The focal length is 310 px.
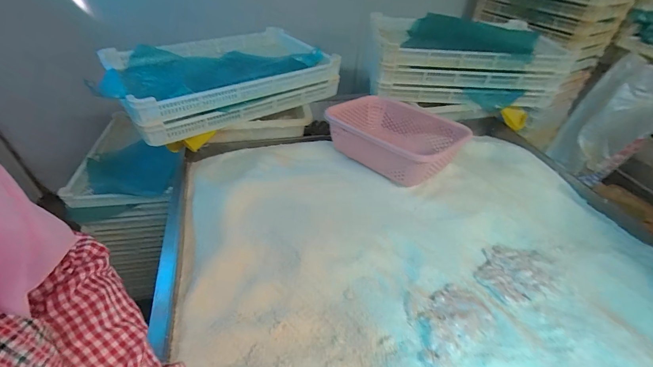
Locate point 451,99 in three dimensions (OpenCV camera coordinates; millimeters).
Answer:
(299, -200, 743)

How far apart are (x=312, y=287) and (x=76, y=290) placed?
32.4cm

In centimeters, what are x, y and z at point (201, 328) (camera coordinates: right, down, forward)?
(-19.7, 22.8, 48.9)

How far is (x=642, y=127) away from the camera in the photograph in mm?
981

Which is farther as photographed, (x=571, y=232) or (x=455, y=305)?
(x=571, y=232)

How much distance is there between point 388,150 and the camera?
2.010ft

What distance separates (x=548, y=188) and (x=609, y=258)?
0.536 feet

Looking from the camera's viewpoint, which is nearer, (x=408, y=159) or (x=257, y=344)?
(x=257, y=344)

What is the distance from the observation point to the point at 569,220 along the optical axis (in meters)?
0.61

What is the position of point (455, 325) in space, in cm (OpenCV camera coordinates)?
(18.7, 20.7, 45.3)

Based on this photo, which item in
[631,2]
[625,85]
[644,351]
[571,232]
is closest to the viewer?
[644,351]

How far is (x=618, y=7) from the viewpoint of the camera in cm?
76.8

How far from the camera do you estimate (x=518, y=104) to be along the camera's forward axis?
746mm

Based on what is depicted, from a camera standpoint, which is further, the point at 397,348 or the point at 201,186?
the point at 201,186

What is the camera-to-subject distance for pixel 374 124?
0.74 m

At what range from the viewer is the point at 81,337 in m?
0.29

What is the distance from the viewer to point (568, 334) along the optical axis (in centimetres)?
45.5

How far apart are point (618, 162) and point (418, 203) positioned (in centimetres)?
97.3

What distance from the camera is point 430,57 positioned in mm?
652

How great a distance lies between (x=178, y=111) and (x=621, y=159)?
1.40m

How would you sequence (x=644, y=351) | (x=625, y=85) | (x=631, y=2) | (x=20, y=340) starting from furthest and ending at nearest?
(x=625, y=85) → (x=631, y=2) → (x=644, y=351) → (x=20, y=340)

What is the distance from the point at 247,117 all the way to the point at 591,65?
3.374 ft

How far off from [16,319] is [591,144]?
144.0cm
